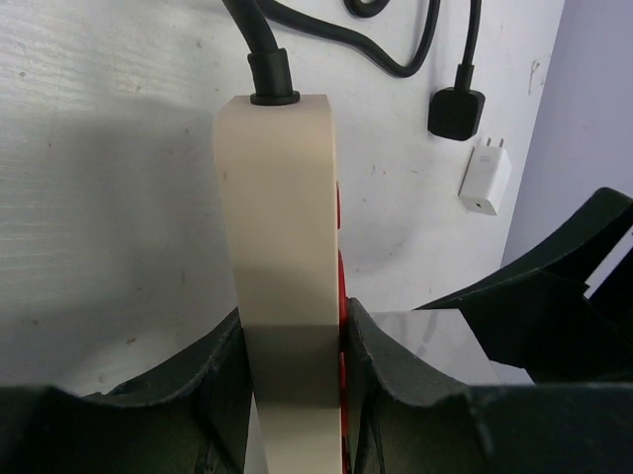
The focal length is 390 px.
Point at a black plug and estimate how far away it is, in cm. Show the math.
Position in the image: (456, 108)
Edges: (448, 138), (466, 66)
Apparent span = sqrt((466 - 448)^2 + (138 - 66)^2) = 74 px
Actual span ≈ 5.0 cm
Distance = focal length * actual span / apparent span = 390 * 5.0 / 74 = 26.4 cm
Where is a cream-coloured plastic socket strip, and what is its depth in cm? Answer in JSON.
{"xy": [275, 155], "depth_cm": 8.7}
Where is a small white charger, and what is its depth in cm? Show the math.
Position in the image: (489, 172)
Edges: (475, 212), (497, 146)
Apparent span = sqrt((497 - 475)^2 + (212 - 146)^2) = 70 px
Actual span ≈ 6.9 cm
Distance = focal length * actual span / apparent span = 390 * 6.9 / 70 = 38.4 cm
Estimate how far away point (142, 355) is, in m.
0.15
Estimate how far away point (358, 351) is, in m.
0.10
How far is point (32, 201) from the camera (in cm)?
10.7
